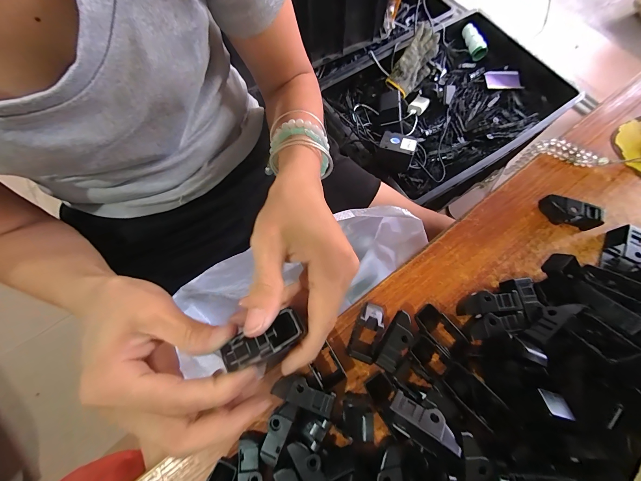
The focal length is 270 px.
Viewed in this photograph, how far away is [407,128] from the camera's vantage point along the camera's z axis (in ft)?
2.36

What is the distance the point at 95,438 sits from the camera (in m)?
0.74

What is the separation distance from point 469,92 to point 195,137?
0.81 meters

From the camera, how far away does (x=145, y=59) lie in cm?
16.6

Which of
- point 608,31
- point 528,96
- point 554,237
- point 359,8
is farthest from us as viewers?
point 608,31

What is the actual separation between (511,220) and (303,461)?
0.29 meters

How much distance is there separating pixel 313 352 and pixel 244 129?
0.948 ft

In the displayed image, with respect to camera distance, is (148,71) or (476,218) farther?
(476,218)

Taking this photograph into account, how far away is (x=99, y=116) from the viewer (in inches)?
6.90

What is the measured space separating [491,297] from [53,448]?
1.08 metres

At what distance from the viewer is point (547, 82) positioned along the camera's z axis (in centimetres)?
73.7

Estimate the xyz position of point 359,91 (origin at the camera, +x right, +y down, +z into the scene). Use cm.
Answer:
(11.0, -41.4, 75.4)

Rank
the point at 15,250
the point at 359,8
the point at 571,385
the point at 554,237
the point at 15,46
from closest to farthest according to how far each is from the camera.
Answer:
the point at 15,46 < the point at 571,385 < the point at 15,250 < the point at 554,237 < the point at 359,8

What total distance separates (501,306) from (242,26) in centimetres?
32.4

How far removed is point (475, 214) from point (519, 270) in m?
0.07

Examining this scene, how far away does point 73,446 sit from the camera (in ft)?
2.35

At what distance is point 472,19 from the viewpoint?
796 mm

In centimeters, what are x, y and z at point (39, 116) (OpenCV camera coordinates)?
(-15.4, -6.8, 14.8)

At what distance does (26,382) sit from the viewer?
741 mm

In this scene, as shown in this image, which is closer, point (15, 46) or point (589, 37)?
point (15, 46)

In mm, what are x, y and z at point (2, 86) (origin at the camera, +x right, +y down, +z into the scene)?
(-173, -83, 147)

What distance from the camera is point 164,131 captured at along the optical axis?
22.2cm

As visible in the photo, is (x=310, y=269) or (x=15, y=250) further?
(x=15, y=250)
